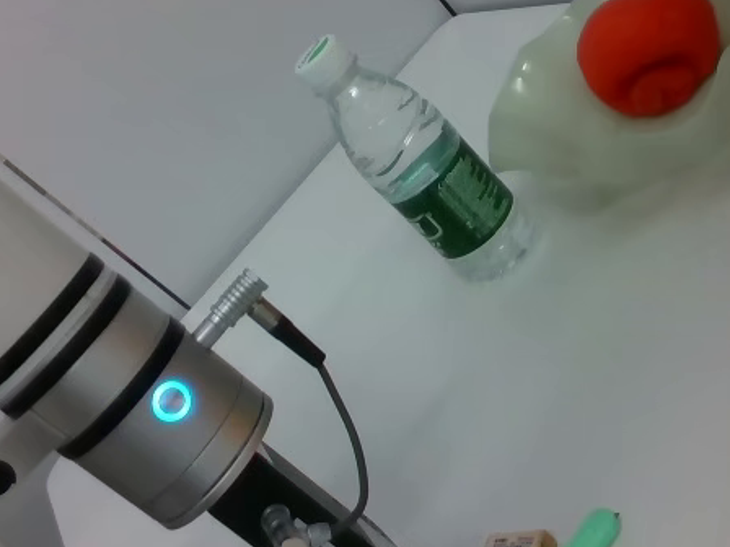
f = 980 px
Question: Quick one: depth of the red-orange orange at pixel (649, 49)?
Answer: 579mm

Question: Let me check the distance from the spot at (515, 539) to the red-orange orange at pixel (649, 49).
Answer: 306mm

Question: ok so the bottle at pixel (430, 170) and the spot at (515, 539), which one is further away from the camera in this shot
Answer: the bottle at pixel (430, 170)

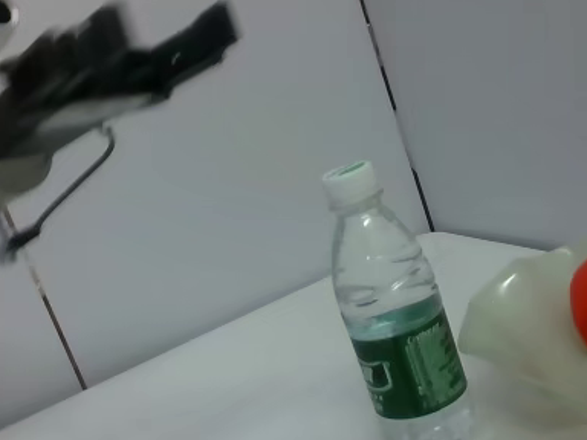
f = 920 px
Question: Quick one: depth of the fruit plate at pixel (528, 350)?
Answer: 601mm

Question: Let me check the distance from the spot at (162, 222) to the bottle at pixel (404, 342).
Answer: 439mm

Question: ok so the spot at (246, 147) and the bottle at pixel (404, 342), which one is further away from the camera in this shot
Answer: the spot at (246, 147)

